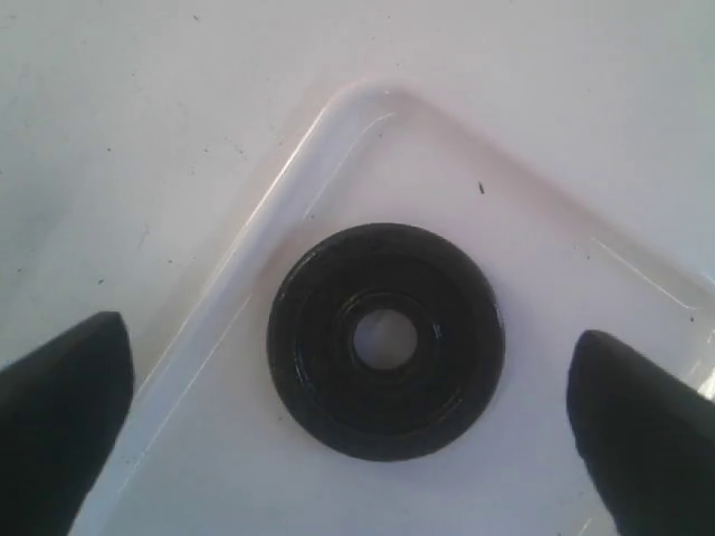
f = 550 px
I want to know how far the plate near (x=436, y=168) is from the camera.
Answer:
~8.9 in
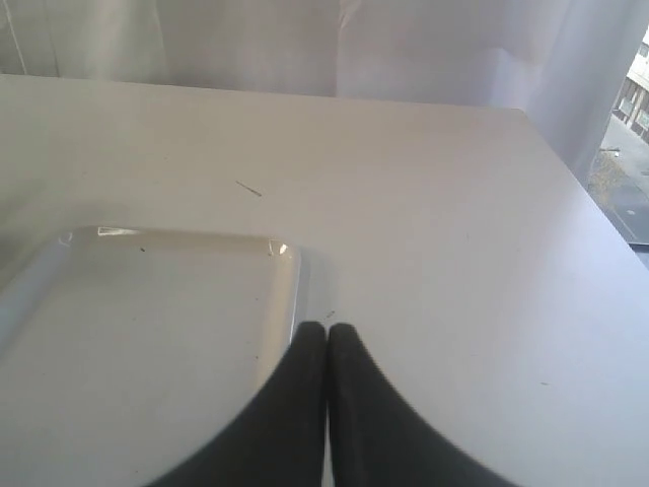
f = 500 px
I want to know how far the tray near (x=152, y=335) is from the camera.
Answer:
~12.9 in
